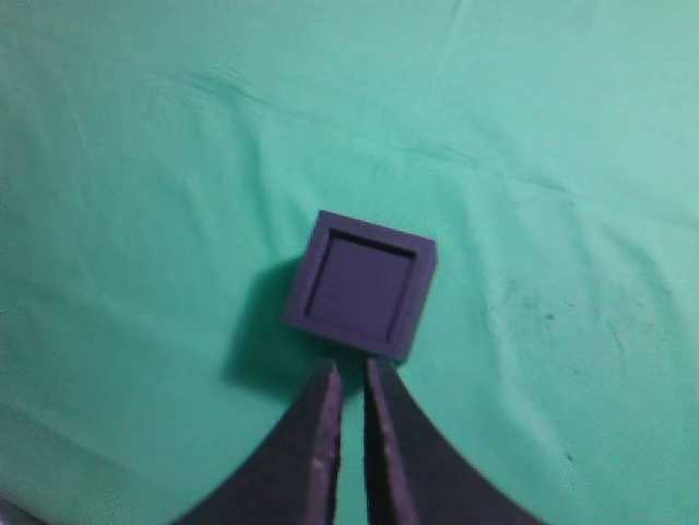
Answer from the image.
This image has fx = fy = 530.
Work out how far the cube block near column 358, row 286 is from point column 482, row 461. 16 cm
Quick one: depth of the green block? This photo doesn't show any green block.
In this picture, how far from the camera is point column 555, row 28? 43 cm
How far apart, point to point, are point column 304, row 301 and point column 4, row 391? 30 cm
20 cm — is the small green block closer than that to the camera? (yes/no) I can't find the small green block in this picture.
